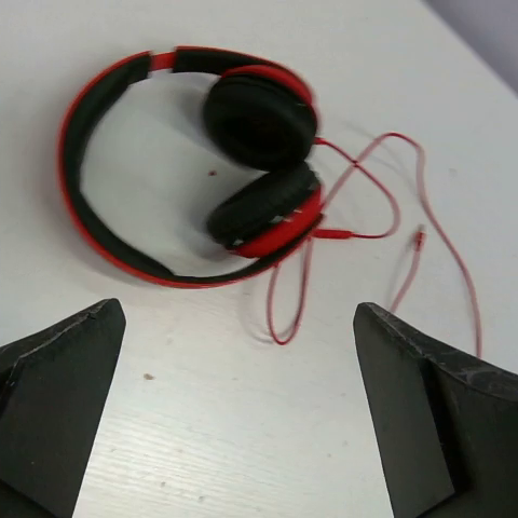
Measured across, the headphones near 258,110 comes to 0.162 meters.
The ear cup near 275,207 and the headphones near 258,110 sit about 0.066 meters from each other.
